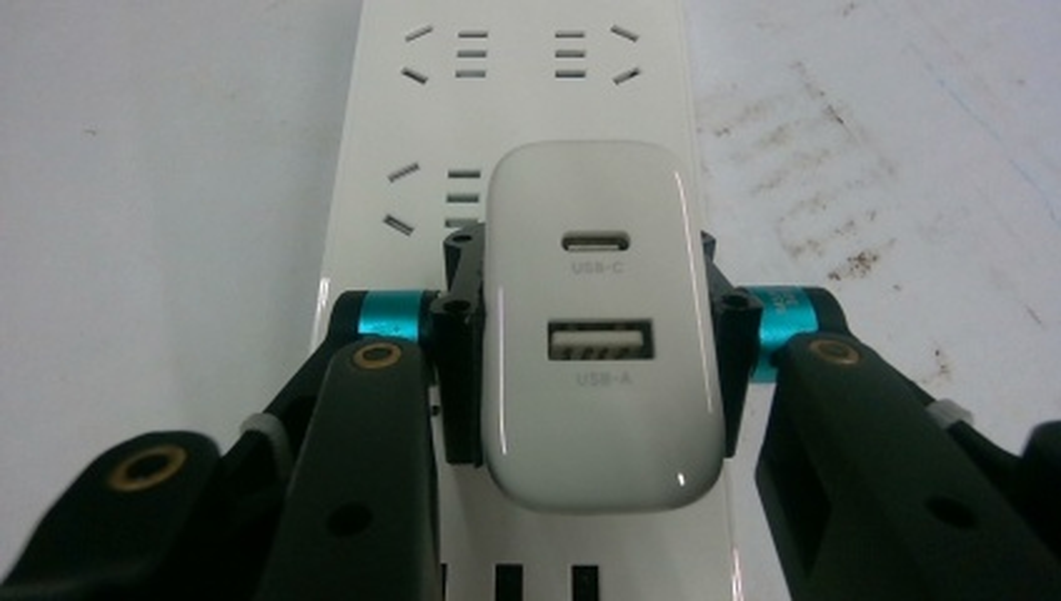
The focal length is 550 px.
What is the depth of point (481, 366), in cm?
8.6
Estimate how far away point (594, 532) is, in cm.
10.2
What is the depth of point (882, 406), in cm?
6.5
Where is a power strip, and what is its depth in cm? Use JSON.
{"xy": [489, 76], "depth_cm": 13.8}
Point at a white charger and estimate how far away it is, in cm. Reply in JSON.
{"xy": [601, 399], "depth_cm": 7.7}
